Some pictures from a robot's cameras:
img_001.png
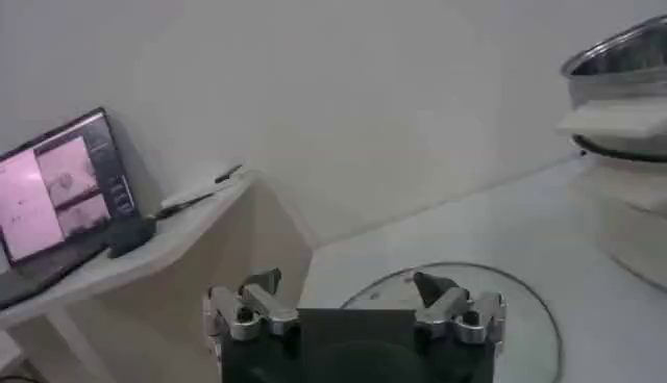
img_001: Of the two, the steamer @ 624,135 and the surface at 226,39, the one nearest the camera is the steamer @ 624,135.
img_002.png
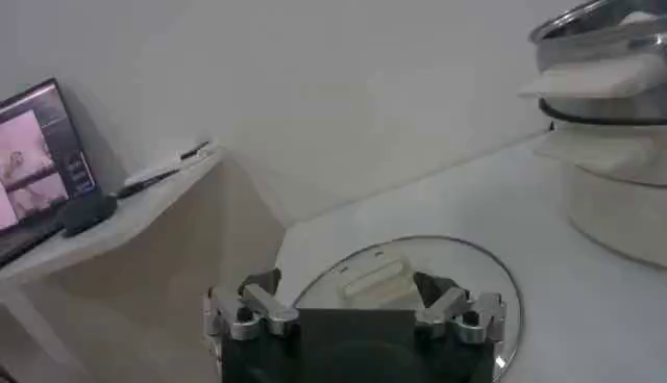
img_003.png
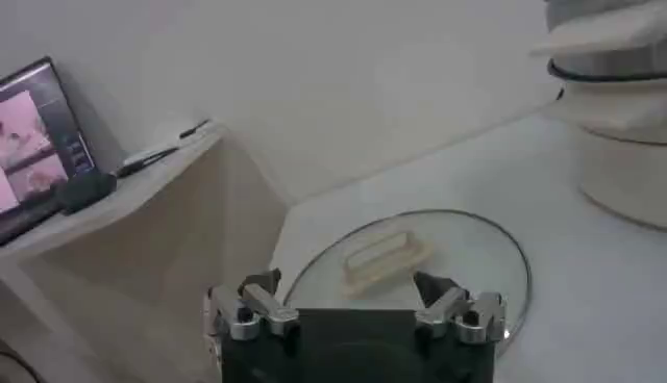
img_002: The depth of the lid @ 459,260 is 0.423 m.
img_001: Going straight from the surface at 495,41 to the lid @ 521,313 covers 0.453 m.
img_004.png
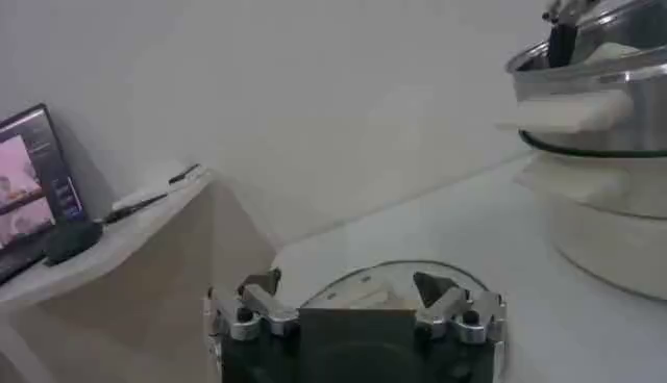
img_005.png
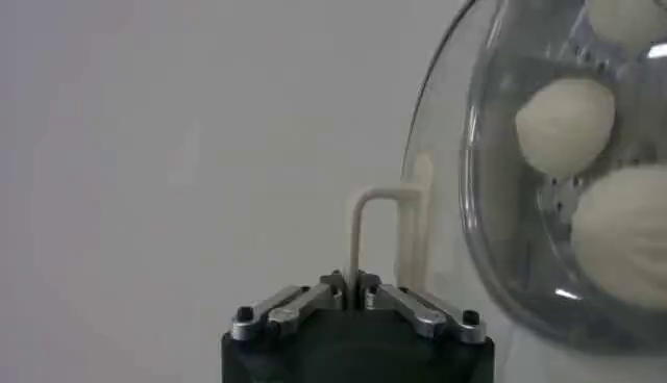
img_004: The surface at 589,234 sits 0.322 m from the camera.
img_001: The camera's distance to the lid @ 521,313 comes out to 0.369 m.
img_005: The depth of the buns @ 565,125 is 0.245 m.
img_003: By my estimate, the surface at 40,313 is 0.877 m from the camera.
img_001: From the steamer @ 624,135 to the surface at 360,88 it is 0.446 m.
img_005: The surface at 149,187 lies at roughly 0.539 m from the camera.
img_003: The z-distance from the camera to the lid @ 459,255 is 0.386 m.
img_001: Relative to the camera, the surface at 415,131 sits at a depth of 0.651 m.
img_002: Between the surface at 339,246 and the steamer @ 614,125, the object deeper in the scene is the surface at 339,246.
